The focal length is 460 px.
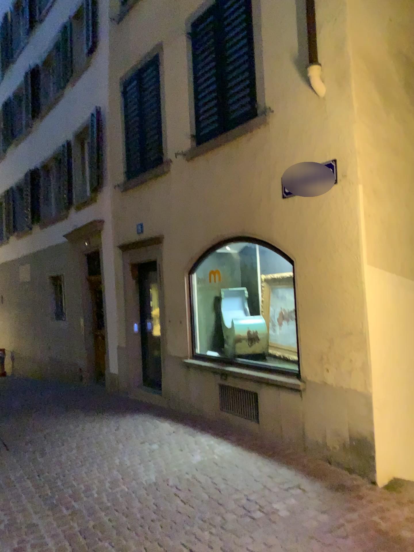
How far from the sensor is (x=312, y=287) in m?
4.11

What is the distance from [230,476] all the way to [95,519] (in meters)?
1.16

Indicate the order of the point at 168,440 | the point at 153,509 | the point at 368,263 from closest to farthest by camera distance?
the point at 153,509 < the point at 368,263 < the point at 168,440

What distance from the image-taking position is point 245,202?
4836 millimetres

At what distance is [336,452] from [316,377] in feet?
2.07

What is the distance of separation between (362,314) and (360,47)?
227cm

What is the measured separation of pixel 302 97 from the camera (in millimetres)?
4188

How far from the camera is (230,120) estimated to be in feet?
16.4

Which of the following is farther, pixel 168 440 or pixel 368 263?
pixel 168 440

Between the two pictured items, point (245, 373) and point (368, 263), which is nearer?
point (368, 263)

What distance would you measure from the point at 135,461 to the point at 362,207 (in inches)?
124

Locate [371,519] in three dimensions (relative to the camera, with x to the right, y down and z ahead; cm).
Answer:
(109, 165, 302)

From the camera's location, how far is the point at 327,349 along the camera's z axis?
3.94m

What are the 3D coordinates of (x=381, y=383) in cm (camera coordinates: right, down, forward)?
(140, 91, 365)

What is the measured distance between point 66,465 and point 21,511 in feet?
3.04

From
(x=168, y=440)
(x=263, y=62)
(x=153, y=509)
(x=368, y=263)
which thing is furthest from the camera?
(x=168, y=440)

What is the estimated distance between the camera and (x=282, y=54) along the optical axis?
14.4 ft

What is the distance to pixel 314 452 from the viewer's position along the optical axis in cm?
404

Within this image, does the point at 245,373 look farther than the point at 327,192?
Yes

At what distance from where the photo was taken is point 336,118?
384cm

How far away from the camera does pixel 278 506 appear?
129 inches

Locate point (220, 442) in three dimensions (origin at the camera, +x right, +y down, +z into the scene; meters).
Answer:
(0.14, 1.80, 4.77)

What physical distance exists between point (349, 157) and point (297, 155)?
62cm
